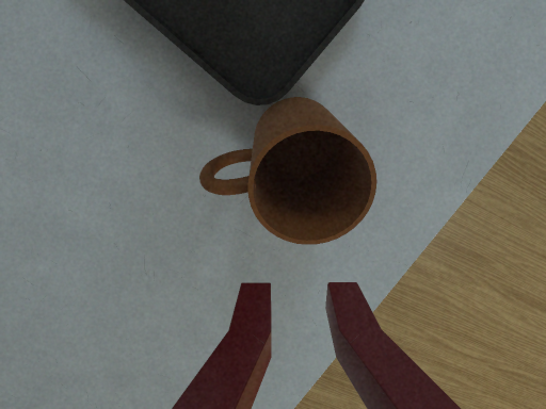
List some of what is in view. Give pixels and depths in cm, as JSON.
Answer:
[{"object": "mug", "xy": [301, 174], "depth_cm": 30.1}]

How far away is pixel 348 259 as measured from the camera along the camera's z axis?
13.59 inches

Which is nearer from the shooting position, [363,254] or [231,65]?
[231,65]

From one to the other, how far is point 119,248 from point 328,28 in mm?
275

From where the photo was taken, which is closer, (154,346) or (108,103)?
(108,103)

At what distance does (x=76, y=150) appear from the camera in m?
0.29

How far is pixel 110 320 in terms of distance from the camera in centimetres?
37.3

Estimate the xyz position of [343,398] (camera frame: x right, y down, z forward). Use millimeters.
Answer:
(318, 874, 1511)

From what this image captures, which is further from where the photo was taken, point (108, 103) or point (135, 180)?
point (135, 180)

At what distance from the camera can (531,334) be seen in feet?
4.49

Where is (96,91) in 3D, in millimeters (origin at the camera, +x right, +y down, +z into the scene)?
(-143, -92, 272)

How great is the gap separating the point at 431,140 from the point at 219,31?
19.8 centimetres

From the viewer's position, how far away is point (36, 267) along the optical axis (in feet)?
1.12

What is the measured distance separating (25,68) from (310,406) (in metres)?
1.67

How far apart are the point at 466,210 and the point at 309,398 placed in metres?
1.05

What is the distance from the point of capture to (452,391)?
150.4 centimetres

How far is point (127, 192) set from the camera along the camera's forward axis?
309 mm

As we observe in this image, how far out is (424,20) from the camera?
255 millimetres
